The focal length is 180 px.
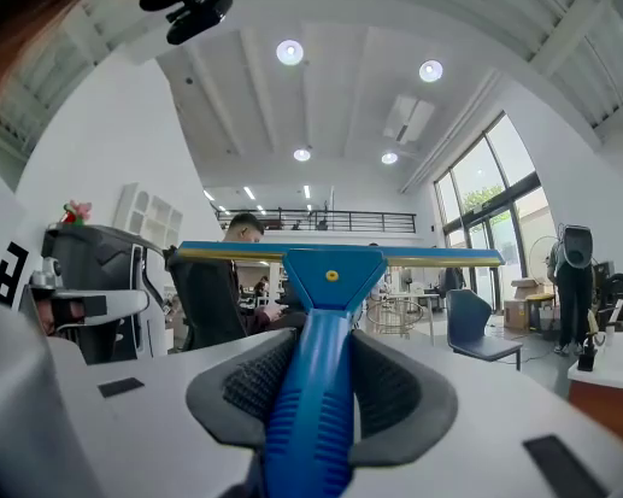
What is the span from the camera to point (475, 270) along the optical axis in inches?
154.76

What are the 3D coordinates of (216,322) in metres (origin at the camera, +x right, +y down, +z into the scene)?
(-0.424, 0.329, 0.742)

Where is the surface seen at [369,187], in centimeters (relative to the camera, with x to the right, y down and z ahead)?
(230.0, -245.0, 682.9)

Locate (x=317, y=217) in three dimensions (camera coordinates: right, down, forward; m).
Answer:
(0.231, -1.220, 7.028)

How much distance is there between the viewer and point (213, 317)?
74.3 centimetres

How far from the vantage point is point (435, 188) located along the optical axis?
5.558 meters

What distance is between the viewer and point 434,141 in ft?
14.625

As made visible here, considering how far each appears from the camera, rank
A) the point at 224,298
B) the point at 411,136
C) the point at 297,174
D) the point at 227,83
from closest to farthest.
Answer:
the point at 224,298, the point at 227,83, the point at 411,136, the point at 297,174

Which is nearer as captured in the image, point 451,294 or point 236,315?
point 236,315

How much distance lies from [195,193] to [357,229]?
213.72 inches

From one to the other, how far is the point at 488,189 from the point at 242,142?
7973 mm

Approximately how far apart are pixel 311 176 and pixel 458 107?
17.381 feet

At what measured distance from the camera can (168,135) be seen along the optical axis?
215.7cm

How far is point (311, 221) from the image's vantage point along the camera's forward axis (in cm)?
705.8

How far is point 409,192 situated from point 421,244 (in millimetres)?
2233

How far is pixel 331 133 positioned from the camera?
5.451 m

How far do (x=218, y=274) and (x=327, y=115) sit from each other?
19.600ft

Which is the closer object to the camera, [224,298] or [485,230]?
[224,298]

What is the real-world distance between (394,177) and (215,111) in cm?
698.8

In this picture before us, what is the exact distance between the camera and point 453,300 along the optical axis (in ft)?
3.779

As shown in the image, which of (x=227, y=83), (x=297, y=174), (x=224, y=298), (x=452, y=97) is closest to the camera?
(x=224, y=298)

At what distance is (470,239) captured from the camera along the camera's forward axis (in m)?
4.158

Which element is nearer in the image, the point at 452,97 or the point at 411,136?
the point at 452,97
